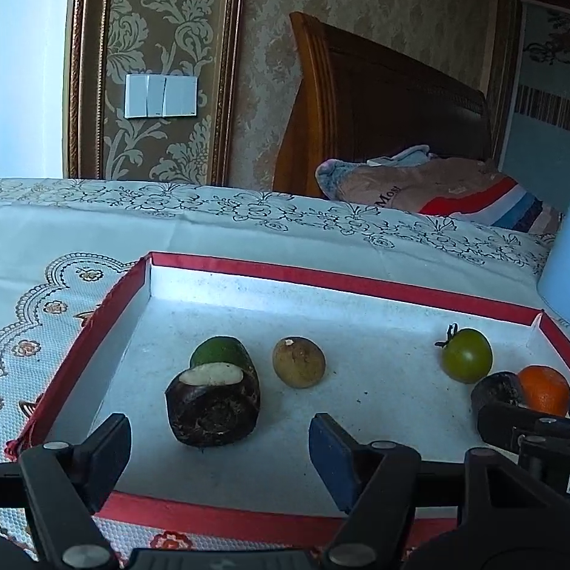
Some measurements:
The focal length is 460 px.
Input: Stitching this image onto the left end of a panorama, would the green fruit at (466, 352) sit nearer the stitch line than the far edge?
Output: Yes.
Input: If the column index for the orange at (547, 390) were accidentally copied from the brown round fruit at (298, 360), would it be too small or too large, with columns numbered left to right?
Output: Too small.
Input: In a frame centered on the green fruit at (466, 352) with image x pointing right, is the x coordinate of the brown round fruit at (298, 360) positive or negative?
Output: Negative.
